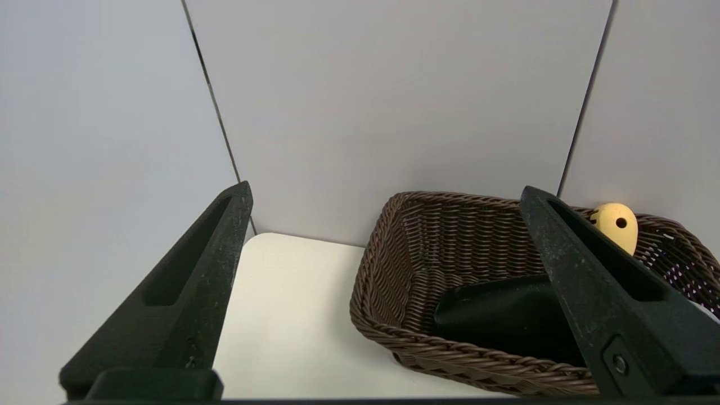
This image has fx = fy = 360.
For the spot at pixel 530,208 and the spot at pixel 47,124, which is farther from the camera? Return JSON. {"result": "spot at pixel 47,124"}
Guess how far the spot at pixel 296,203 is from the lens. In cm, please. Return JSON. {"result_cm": 50.6}
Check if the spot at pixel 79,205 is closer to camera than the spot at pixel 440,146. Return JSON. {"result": true}
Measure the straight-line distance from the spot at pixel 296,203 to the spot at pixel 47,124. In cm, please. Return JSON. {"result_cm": 28.1}
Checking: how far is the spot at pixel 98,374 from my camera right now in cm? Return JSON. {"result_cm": 5.9}
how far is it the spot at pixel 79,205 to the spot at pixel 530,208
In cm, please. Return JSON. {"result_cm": 35.5}
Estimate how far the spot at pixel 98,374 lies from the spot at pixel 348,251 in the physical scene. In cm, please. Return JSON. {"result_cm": 45.5}
